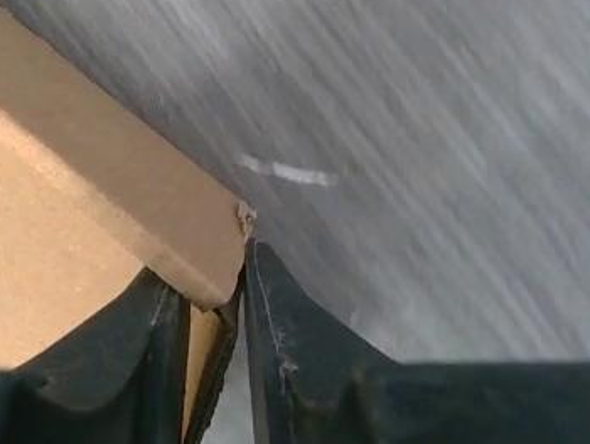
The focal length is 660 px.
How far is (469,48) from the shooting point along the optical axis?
0.525 ft

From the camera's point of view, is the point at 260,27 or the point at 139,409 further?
the point at 260,27

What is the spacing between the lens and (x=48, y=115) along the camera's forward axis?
0.413 feet

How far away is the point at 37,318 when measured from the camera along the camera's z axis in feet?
0.564

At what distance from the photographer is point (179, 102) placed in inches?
6.37

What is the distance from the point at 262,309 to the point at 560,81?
0.334ft

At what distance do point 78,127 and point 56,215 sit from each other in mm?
43

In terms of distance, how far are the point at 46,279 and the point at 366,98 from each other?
94 mm

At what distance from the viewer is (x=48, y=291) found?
170mm

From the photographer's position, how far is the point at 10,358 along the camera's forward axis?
0.175 metres

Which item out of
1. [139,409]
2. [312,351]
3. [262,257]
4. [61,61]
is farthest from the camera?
[61,61]

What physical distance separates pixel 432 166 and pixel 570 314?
5.1 centimetres

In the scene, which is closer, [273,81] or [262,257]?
[262,257]

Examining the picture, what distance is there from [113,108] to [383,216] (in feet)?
0.233

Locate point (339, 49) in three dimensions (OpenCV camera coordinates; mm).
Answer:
(11, -42, 160)

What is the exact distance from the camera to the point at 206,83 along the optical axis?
0.161 metres

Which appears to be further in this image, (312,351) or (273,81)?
(273,81)

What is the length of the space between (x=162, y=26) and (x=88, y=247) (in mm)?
59

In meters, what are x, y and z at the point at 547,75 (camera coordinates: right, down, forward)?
(0.060, -0.035, 0.162)

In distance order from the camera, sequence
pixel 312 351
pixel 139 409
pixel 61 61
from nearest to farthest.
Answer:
pixel 139 409 → pixel 312 351 → pixel 61 61

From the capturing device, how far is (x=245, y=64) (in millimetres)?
160

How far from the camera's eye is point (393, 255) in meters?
0.171

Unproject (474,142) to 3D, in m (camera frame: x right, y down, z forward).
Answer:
(0.043, -0.019, 0.165)
